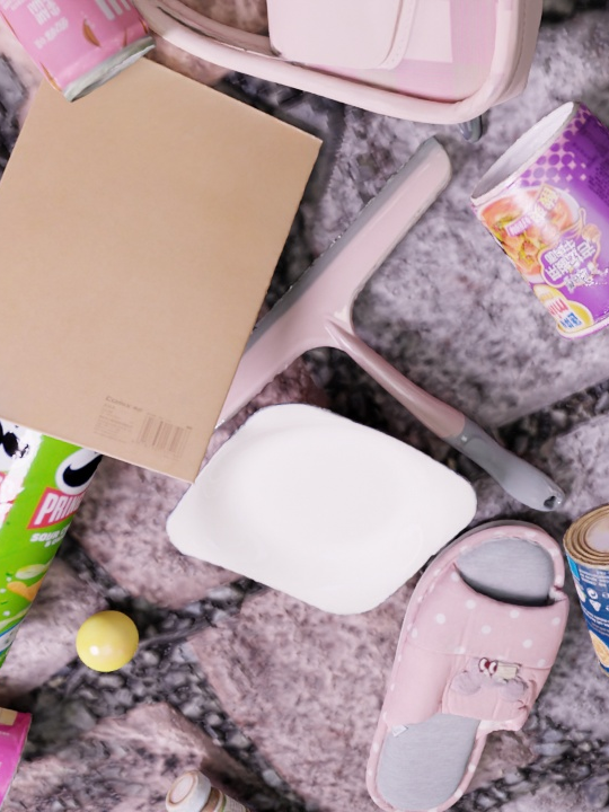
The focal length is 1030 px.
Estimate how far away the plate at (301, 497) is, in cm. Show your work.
Endpoints: (207, 462), (435, 554)
Physical size ~ 15.9 cm
Size in pixels = sqrt((435 - 207)**2 + (554 - 462)**2) = 246 px
Distance = focal length * physical size / size in pixels = 1030 * 15.9 / 246 = 66.6 cm
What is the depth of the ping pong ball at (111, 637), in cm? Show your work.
Endpoints: (75, 641), (139, 641)
Physical size ~ 4.3 cm
Size in pixels = 139 - 75 = 64 px
Distance = focal length * physical size / size in pixels = 1030 * 4.3 / 64 = 69.2 cm
